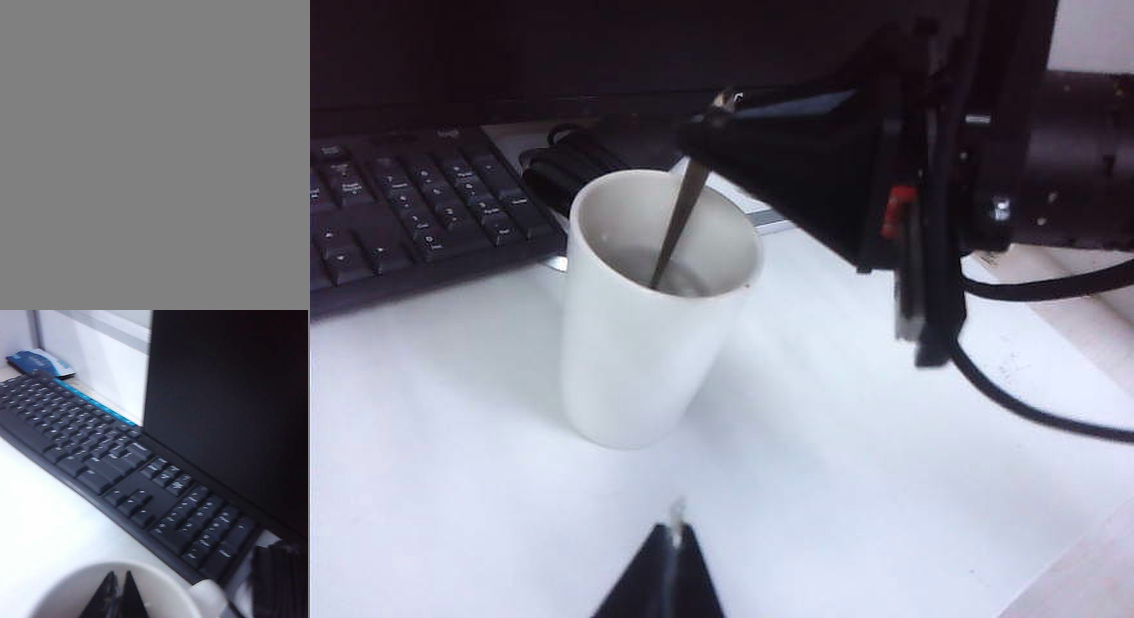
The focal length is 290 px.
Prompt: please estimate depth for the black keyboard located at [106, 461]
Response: 34.9 cm

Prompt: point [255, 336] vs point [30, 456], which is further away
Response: Point [30, 456]

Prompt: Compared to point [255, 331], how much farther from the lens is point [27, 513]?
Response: 14.6 cm

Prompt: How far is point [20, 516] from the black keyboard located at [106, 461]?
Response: 11.1 cm

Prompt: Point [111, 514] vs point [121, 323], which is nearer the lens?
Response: Point [111, 514]

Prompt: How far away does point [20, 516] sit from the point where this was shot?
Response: 30.7 cm

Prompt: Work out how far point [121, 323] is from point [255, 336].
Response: 37.9 cm

